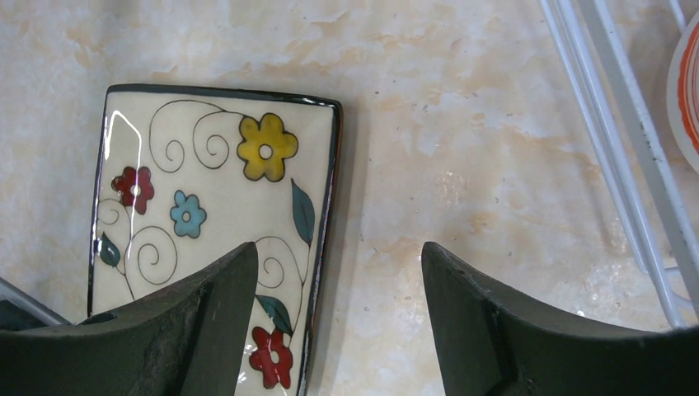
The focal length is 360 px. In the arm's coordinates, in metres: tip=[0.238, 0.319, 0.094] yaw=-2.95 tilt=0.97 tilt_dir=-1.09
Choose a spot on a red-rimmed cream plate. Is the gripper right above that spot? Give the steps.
Red-rimmed cream plate: at (682, 76)
Where the gripper would land: (391, 238)
Gap right in the image ≈ 0.133 m
Gap up in the image ≈ 0.072 m
Image right, in the arm's axes = (cos(yaw), sin(yaw)) = (cos(-2.95), sin(-2.95)) = (-0.982, -0.190)
Image up, in the arm's axes = (-sin(yaw), cos(yaw)) = (0.190, -0.982)
Move = gap right × image right + gap up × image up = 0.133 × (-0.982, -0.190) + 0.072 × (0.190, -0.982) = (-0.117, -0.096) m
Goal = tip + move = (0.238, 0.319) + (-0.117, -0.096) = (0.121, 0.223) m
Length of the move = √((-0.117)² + (-0.096)²) = 0.151 m
Lined up (within 0.02 m)? 0.151 ≥ 0.02, so no
